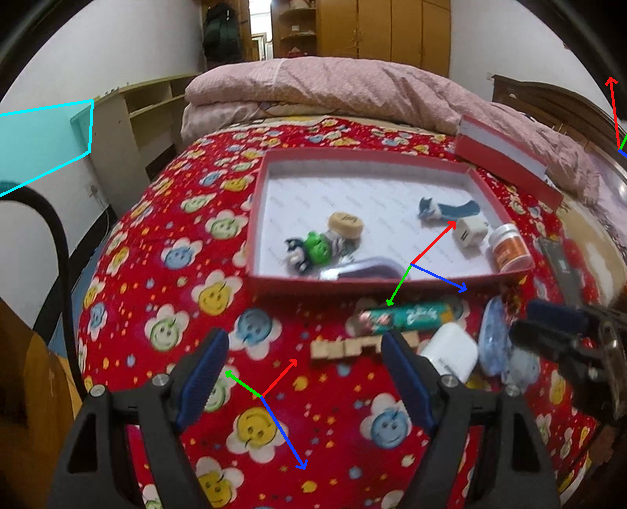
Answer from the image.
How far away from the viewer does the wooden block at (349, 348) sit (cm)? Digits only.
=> 15
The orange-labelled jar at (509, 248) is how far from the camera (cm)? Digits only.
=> 17
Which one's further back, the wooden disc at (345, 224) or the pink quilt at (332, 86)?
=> pink quilt
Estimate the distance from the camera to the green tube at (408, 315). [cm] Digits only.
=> 16
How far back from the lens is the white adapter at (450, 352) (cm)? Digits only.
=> 13
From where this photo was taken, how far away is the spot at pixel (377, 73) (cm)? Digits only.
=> 57
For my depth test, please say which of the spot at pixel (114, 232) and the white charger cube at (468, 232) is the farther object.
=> spot at pixel (114, 232)
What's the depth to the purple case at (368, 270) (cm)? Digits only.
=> 18
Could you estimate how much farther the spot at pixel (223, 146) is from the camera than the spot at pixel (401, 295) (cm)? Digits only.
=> 24
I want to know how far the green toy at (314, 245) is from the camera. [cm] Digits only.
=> 19
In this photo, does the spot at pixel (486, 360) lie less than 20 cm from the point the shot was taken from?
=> yes
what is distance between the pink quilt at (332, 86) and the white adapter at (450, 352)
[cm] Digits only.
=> 75
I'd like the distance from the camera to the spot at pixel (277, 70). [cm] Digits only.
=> 58
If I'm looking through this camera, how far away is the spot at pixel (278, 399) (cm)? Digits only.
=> 14
